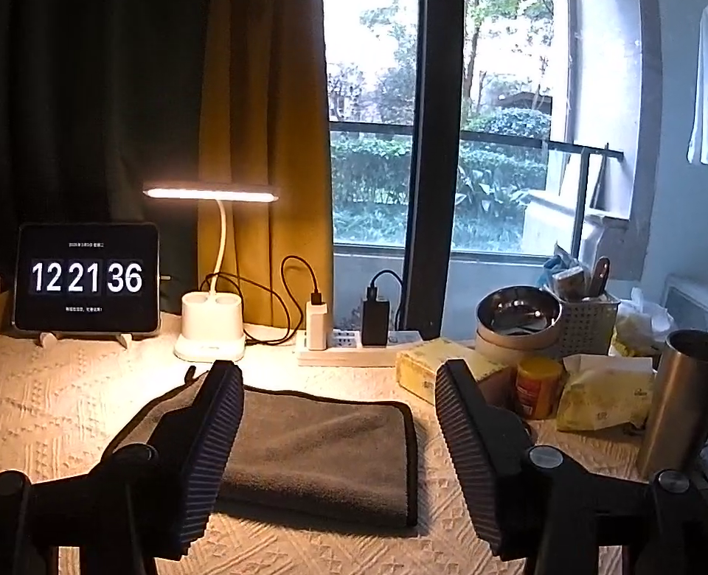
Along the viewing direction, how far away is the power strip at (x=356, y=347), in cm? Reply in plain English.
From the viewpoint of this photo, the power strip at (x=356, y=347) is 65.9 cm away.
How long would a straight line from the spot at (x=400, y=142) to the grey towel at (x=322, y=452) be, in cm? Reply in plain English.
The direct distance between the spot at (x=400, y=142) and the grey towel at (x=322, y=452) works out to 59.4 cm.
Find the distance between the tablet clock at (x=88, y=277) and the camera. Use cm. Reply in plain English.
The tablet clock at (x=88, y=277) is at a depth of 63.3 cm.
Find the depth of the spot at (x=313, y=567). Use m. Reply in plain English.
In this image, the depth of the spot at (x=313, y=567) is roughly 0.311 m.
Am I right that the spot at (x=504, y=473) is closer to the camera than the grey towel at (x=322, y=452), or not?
Yes
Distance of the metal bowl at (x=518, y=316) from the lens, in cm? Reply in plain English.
The estimated depth of the metal bowl at (x=518, y=316) from the camera is 61.1 cm.
